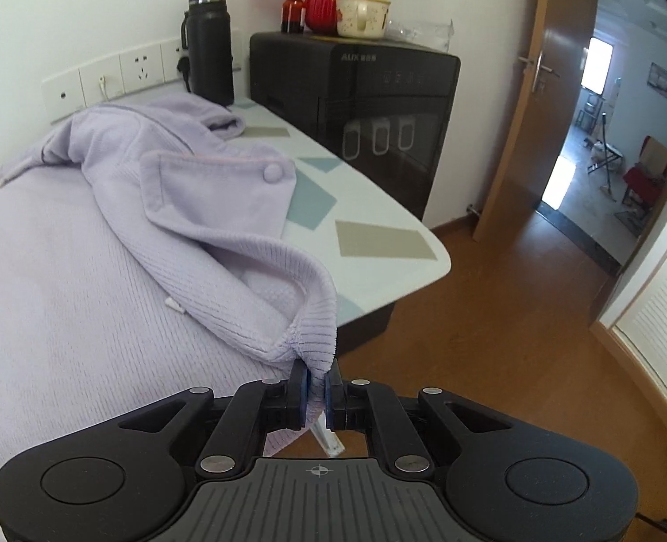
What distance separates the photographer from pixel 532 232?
1.675 m

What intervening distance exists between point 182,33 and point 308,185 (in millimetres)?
450

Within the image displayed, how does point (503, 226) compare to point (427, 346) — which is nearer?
point (427, 346)

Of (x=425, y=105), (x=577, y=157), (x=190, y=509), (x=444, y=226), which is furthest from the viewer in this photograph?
(x=577, y=157)

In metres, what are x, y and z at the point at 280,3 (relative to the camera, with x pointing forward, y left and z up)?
(0.540, 0.104, 0.587)

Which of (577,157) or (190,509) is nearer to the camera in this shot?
(190,509)

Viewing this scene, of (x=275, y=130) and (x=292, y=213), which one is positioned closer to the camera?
(x=292, y=213)

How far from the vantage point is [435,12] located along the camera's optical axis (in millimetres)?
718

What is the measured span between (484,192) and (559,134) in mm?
637

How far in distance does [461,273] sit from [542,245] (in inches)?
26.45

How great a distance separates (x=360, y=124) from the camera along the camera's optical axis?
51.6 cm

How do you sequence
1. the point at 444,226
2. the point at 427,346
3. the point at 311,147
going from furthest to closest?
the point at 444,226
the point at 427,346
the point at 311,147

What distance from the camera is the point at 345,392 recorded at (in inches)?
3.68

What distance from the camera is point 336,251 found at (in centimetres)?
28.7

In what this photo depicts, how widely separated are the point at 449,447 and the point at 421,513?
0.024 metres

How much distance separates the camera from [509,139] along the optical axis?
1.211 metres

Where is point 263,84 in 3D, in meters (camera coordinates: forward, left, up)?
(0.577, 0.135, 0.374)

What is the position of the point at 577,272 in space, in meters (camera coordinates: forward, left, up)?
(1.457, -1.343, 0.004)

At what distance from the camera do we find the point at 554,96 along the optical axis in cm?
115.2

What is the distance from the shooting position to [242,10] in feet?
1.693

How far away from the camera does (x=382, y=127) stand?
0.548 metres

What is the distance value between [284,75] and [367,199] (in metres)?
0.332

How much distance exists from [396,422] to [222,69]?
2.181 feet
